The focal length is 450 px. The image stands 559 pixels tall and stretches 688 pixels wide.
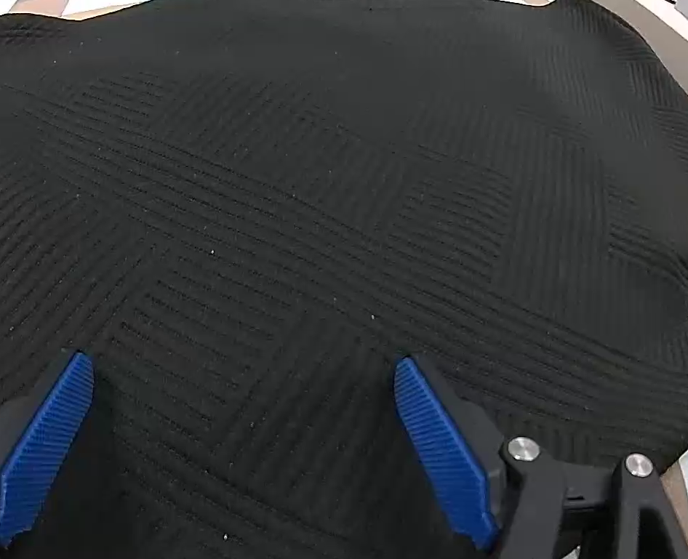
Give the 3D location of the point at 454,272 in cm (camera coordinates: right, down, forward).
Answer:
(3.8, -0.2, 15.0)

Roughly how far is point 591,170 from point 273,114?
16.2 cm

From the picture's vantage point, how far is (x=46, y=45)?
0.615ft

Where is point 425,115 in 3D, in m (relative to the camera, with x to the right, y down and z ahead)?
(0.040, -0.074, 0.197)

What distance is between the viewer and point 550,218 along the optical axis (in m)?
0.174

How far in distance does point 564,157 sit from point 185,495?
0.216 m

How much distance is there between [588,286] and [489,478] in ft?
0.363

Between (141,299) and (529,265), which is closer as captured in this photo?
(141,299)

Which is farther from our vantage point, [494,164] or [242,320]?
[494,164]

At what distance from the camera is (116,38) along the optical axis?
0.645 feet

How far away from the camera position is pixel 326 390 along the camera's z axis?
125mm

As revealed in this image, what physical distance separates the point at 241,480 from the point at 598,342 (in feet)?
0.417

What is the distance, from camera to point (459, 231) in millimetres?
159

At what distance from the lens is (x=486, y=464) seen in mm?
80

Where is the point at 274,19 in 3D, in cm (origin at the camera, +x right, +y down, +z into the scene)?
(-3.5, -15.4, 23.1)

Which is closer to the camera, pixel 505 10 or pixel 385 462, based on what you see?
pixel 385 462

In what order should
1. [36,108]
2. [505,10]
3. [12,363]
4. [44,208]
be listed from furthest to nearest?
[505,10], [36,108], [44,208], [12,363]

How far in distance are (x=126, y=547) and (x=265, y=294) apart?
0.279ft

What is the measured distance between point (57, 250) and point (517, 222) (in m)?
0.171

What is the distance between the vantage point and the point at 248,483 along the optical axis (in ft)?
0.351

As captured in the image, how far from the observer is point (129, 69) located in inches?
7.11

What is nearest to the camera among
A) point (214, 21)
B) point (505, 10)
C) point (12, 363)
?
point (12, 363)

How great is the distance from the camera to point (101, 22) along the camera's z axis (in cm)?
20.7
